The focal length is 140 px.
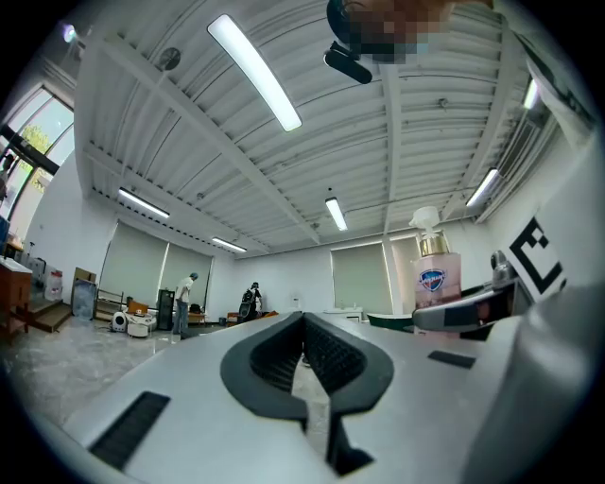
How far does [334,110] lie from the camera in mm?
1248

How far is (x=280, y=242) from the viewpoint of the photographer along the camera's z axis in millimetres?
4799

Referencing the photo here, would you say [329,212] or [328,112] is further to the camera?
[329,212]

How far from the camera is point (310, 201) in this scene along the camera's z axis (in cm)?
282.1

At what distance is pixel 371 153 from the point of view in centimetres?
175.5

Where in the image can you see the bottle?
(436, 275)

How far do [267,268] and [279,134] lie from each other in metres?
4.43

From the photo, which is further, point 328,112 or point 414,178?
point 414,178

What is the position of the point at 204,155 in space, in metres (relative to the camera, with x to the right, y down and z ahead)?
(-1.413, -1.265, 1.675)

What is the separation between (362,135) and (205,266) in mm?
5917

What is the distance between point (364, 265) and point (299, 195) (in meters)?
2.77

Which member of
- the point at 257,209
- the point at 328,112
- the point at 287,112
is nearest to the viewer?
the point at 287,112

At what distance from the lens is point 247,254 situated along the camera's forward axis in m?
5.70

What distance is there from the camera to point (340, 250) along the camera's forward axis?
4.37 meters

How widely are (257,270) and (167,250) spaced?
323.2 cm

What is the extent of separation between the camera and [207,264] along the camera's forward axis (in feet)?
15.89

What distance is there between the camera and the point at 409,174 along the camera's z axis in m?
2.02

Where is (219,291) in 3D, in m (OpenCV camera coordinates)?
(-3.166, 1.960, 4.973)
